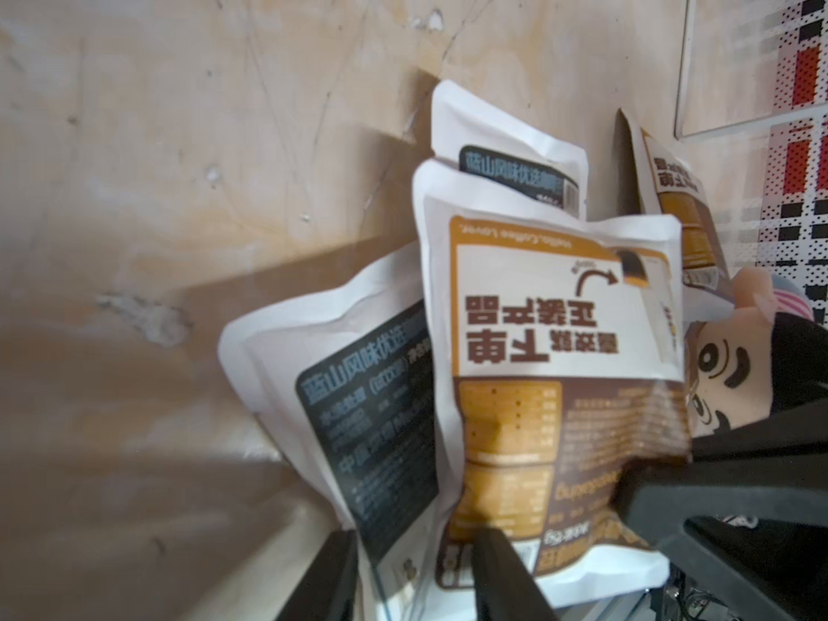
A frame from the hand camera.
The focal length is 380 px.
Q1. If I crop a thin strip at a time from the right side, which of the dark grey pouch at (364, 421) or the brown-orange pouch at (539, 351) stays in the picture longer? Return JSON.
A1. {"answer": "the dark grey pouch"}

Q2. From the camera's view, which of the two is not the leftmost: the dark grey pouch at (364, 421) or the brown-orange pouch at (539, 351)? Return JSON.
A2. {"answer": "the brown-orange pouch"}

